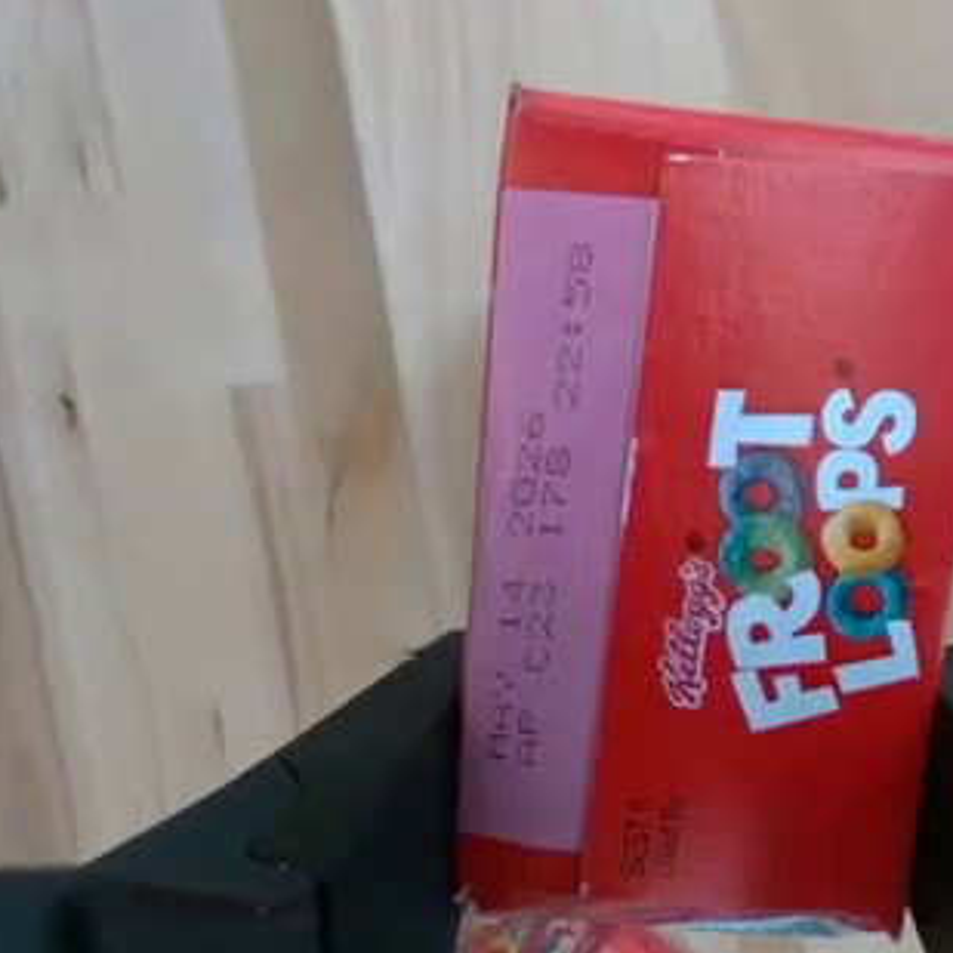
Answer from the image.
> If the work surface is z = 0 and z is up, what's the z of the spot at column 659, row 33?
14.9 cm
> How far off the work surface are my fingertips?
26.6 cm
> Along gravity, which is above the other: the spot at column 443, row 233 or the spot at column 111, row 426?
the spot at column 443, row 233
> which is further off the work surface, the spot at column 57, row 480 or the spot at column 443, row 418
the spot at column 443, row 418
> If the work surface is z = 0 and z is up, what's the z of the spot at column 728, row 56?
14.9 cm
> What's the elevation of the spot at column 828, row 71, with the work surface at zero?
14.9 cm
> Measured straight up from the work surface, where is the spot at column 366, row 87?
14.8 cm
